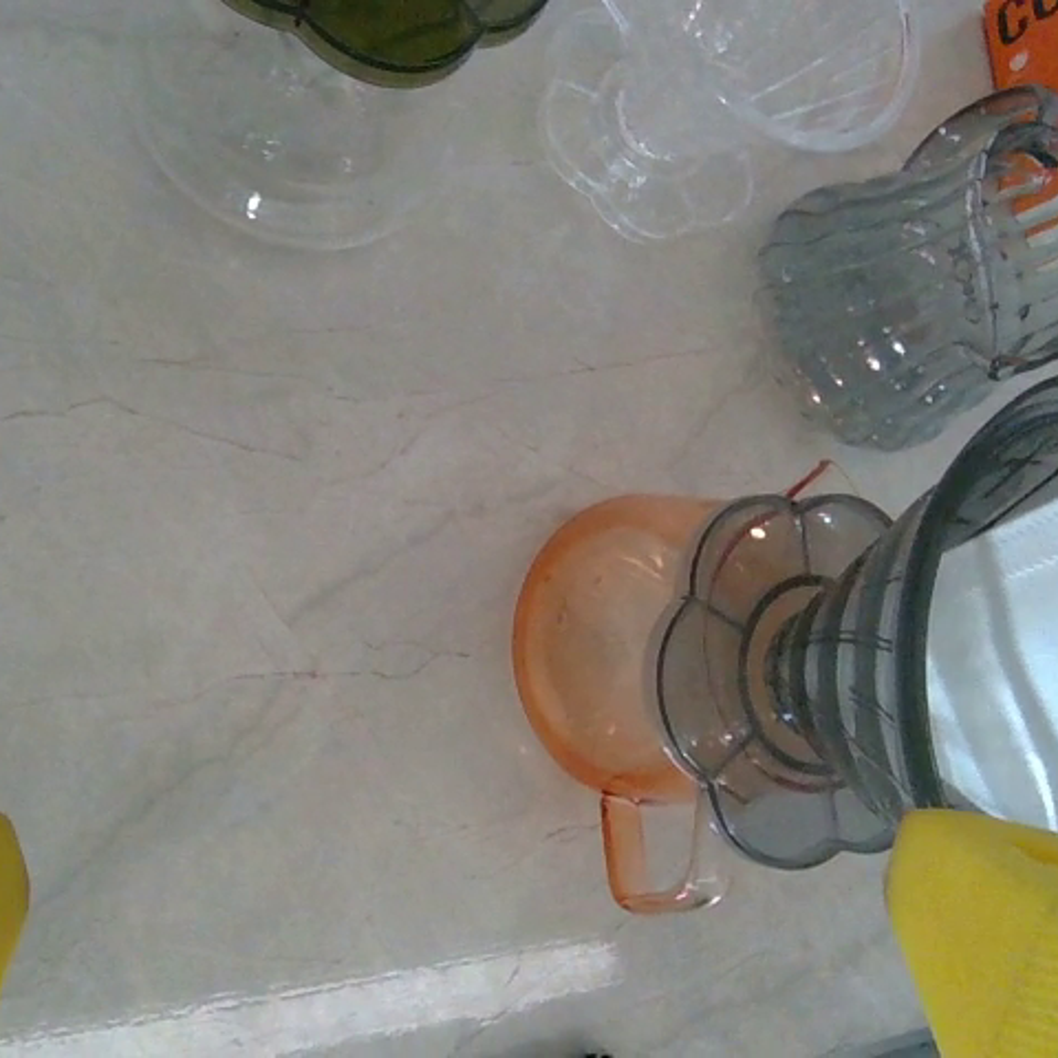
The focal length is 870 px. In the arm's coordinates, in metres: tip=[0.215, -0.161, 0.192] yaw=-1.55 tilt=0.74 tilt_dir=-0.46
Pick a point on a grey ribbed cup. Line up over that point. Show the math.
Grey ribbed cup: pixel (924, 287)
Going straight down, the gripper lands at: (219, 756)
Error right in the image ~ 0.209 m
Error up in the image ~ 0.147 m
Image right, in the arm's axes = (cos(yaw), sin(yaw)) = (cos(-1.55), sin(-1.55)) = (0.021, -1.000)
Image up, in the arm's axes = (-sin(yaw), cos(yaw)) = (1.000, 0.021)
Move = error right * image right + error up * image up = 0.209 * (0.021, -1.000) + 0.147 * (1.000, 0.021) = (0.151, -0.206) m
New position = tip + move = (0.215, -0.161) + (0.151, -0.206) = (0.366, -0.367) m
Distance to move = sqrt(0.151**2 + (-0.206)**2) = 0.255 m
Lined up to begin with (within 0.02 m)? 0.255 >= 0.02, so no
